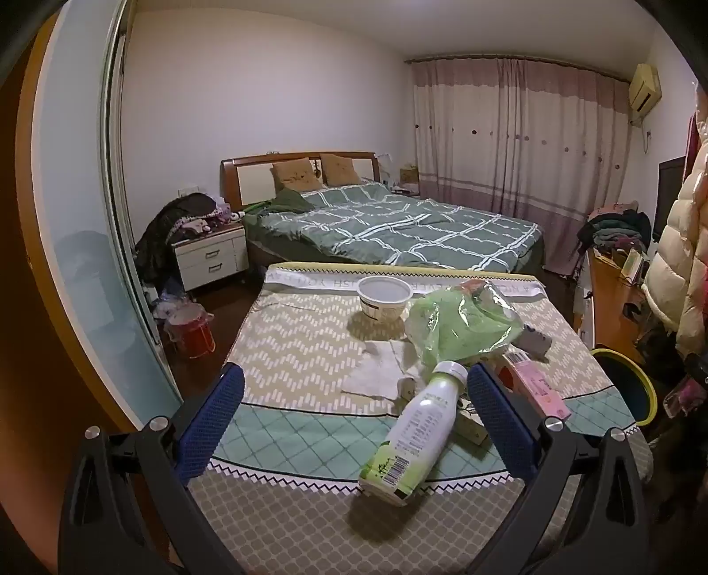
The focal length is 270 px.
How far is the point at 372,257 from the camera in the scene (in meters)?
1.22

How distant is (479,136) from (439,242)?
2349mm

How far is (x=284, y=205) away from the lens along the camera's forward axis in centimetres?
202.8

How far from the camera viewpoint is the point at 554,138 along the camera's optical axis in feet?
6.64

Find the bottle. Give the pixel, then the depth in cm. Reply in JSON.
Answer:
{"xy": [412, 429], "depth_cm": 21.1}

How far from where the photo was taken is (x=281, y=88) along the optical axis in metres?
2.08

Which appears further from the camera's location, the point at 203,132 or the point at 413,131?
the point at 413,131

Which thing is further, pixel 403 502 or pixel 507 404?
pixel 403 502

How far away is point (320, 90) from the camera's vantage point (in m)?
2.35

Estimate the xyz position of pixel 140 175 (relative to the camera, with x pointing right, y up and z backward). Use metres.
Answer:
(-1.706, 0.941, -1.553)

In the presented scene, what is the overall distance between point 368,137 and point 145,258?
2.80 meters

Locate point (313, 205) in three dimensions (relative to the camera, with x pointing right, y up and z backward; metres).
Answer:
(-0.312, 0.712, -2.171)

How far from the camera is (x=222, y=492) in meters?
0.19

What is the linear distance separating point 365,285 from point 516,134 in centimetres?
321.5

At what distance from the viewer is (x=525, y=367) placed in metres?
0.28

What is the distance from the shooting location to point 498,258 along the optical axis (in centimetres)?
119.7

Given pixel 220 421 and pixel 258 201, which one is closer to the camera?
pixel 220 421

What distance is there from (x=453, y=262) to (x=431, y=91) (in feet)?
10.39
